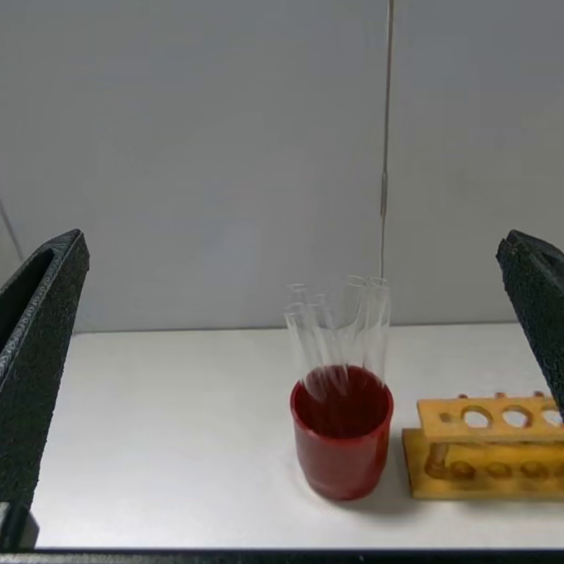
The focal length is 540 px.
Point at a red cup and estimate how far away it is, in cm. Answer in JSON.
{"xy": [339, 422], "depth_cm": 47.6}
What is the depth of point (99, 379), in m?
0.611
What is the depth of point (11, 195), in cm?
57.7
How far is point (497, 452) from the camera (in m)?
0.460
